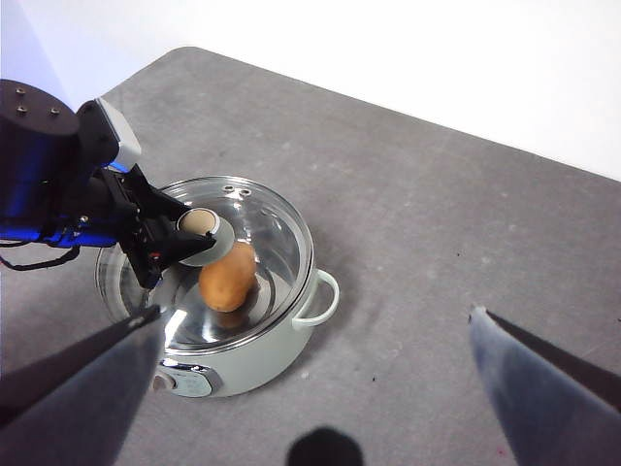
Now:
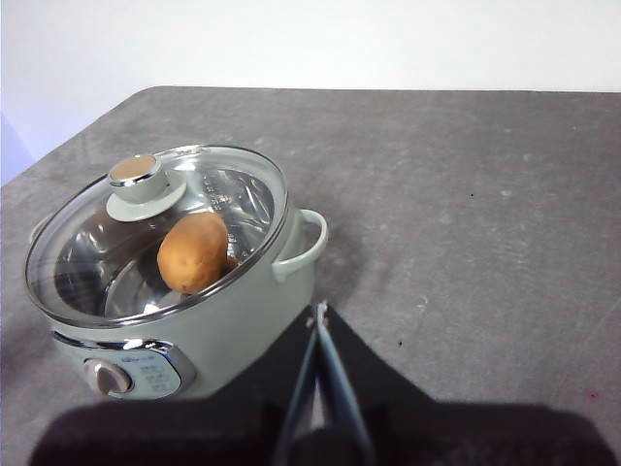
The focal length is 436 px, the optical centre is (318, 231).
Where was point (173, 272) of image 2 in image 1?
[211, 295]
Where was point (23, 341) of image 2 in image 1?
[71, 308]
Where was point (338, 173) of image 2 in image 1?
[351, 201]
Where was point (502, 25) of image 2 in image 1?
[526, 94]
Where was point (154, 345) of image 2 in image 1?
[198, 367]
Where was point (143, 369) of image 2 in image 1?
[187, 380]
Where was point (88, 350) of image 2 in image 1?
hidden
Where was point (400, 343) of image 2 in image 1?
[373, 379]
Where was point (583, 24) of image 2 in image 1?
[595, 115]
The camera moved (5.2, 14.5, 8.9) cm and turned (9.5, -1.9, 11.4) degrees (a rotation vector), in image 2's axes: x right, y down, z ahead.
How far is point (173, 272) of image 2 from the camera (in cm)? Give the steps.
Same point in image 1: (211, 295)
Lens distortion: small
Corrected for the turn = (211, 295) rotated by (-9.5, 1.9, -11.4) degrees = (244, 390)
Disparity in y = 390 − 272 = 118 px
Pixels from centre = 390 − 231 = 159 px
Depth = (focal length × move down − pixels from centre × move ahead) ÷ disparity = (436 × 14.5 − 159 × 8.9) ÷ 118 = (6322 − 1415.1) ÷ 118 = 4906.9 ÷ 118 = 41.6 cm
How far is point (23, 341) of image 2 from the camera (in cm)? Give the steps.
Same point in image 1: (71, 308)
Lens distortion: small
Corrected for the turn = (71, 308) rotated by (-9.5, 1.9, -11.4) degrees = (105, 432)
Disparity in y = 432 − 341 = 91 px
Pixels from centre = 432 − 231 = 201 px
Depth = (focal length × move down − pixels from centre × move ahead) ÷ disparity = (436 × 14.5 − 201 × 8.9) ÷ 91 = (6322 − 1788.9) ÷ 91 = 4533.1 ÷ 91 = 49.8 cm
